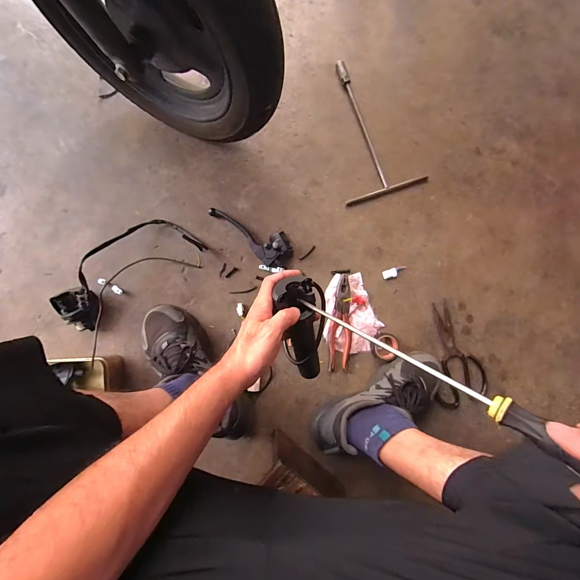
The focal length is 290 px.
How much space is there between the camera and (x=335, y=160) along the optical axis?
64.3 cm

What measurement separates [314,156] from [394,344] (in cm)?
44.1

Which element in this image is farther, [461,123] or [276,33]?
[461,123]

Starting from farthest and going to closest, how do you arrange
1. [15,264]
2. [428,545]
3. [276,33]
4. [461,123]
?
[461,123] → [15,264] → [276,33] → [428,545]

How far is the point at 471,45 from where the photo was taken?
688mm

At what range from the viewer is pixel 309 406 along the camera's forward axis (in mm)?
598

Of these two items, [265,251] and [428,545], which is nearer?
[428,545]

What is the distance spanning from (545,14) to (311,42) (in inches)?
24.05

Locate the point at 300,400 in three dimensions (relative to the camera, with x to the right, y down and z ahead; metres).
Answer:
(0.022, 0.226, 0.595)

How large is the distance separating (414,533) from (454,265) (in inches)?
20.59

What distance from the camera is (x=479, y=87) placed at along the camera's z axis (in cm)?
68.2

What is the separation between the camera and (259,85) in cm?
40.9

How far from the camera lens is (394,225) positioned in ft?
2.109

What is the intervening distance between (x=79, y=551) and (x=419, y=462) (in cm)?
37.9

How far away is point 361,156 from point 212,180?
0.330 m

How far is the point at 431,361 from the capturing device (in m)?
0.581

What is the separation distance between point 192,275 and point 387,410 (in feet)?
1.466

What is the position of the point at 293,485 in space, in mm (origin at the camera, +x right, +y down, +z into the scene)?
(5, 322, 481)

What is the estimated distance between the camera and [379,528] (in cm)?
30.7

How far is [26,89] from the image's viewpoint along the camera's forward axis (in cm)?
59.6

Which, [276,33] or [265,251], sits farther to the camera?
[265,251]

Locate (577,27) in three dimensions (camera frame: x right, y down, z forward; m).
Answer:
(0.708, -0.648, 0.719)

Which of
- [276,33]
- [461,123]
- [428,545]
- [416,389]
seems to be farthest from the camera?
[461,123]
